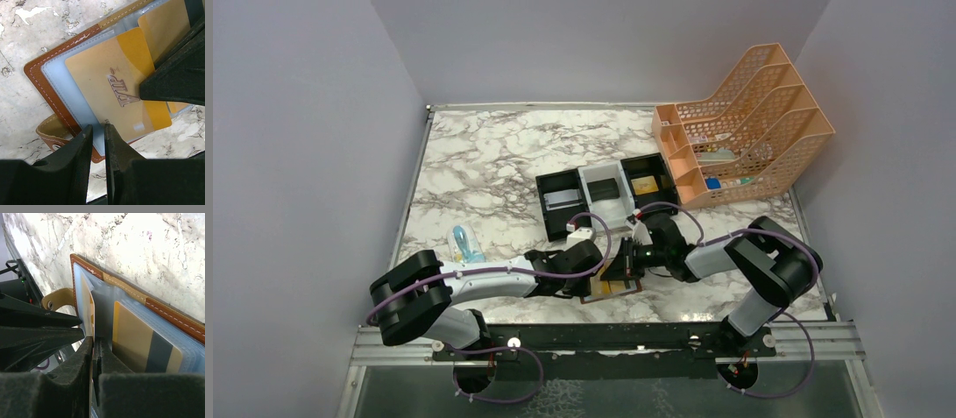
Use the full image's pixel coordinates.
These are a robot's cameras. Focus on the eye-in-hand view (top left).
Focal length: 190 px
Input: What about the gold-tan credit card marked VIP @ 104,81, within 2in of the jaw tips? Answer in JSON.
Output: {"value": true}
